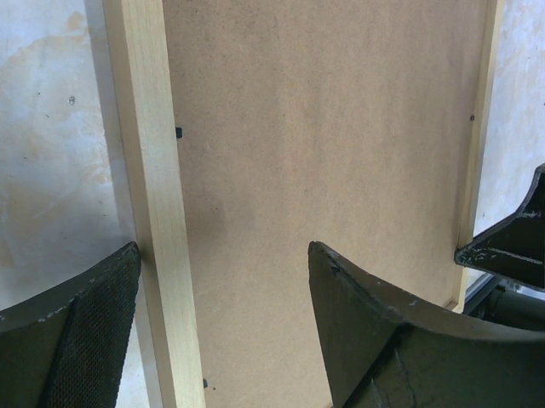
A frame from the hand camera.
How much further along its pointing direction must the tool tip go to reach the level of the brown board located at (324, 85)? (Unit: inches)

3.7 inches

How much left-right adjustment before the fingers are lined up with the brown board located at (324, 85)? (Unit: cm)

5.3 centimeters to the right

